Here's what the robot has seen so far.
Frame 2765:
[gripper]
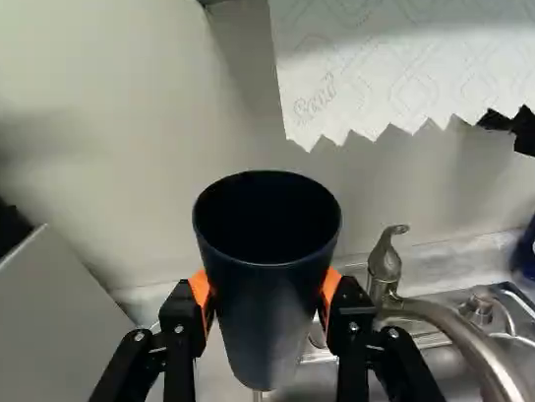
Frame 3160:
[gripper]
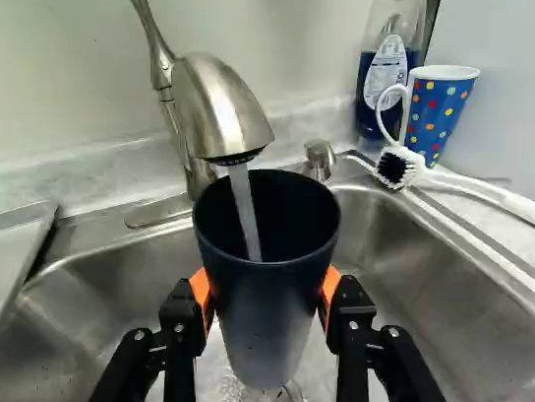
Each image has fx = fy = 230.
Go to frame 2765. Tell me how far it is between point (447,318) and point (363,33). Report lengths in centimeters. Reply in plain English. About 28.8 cm.
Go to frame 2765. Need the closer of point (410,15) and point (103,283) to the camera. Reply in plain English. Point (410,15) is closer to the camera.
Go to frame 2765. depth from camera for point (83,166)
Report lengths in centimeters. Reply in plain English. 36.0 cm.
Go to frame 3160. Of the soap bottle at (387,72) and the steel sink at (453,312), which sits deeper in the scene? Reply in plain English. The soap bottle is the more distant one.
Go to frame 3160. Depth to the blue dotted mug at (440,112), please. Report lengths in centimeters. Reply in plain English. The depth is 35.2 cm.
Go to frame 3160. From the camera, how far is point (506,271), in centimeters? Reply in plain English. It's about 24.5 cm away.
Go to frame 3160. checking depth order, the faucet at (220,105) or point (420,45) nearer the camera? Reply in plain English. Closer: the faucet at (220,105)
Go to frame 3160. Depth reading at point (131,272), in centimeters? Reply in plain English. I'd say 34.9 cm.
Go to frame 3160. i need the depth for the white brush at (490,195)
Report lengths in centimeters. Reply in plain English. I'd say 32.5 cm.
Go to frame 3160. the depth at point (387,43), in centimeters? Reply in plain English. Roughly 38.3 cm.
